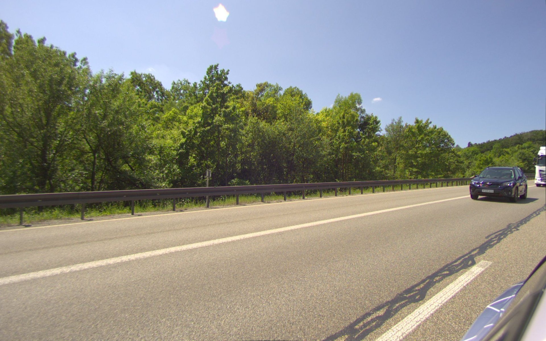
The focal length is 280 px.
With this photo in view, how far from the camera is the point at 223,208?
32.7 feet

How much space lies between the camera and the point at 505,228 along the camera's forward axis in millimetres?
7199

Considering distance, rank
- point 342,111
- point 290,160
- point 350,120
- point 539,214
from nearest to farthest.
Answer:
point 539,214
point 290,160
point 350,120
point 342,111

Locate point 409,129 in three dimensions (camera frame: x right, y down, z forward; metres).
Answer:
(18.35, -4.78, 36.83)

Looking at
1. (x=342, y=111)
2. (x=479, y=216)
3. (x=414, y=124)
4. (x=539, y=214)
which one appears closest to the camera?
(x=479, y=216)

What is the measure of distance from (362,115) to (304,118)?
12.7 metres

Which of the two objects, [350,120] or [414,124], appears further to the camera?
[414,124]

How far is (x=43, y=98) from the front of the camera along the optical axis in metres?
10.3

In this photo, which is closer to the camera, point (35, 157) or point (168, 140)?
point (35, 157)

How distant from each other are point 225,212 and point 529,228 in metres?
8.24

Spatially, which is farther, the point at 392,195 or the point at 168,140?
the point at 168,140

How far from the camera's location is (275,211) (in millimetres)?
9468

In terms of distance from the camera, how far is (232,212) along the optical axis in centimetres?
911

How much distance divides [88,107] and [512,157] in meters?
98.0

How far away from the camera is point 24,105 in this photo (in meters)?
12.5

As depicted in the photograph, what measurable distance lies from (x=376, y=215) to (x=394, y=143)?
34.3m

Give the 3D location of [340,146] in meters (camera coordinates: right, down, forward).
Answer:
(7.41, -2.09, 29.33)

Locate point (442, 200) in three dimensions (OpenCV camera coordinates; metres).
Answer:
(8.13, 1.51, 13.26)

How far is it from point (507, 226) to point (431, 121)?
32.6 metres

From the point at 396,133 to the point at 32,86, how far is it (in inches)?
1478

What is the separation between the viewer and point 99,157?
16667mm

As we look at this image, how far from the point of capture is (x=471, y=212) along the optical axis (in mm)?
9797

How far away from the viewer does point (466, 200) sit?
1367 centimetres
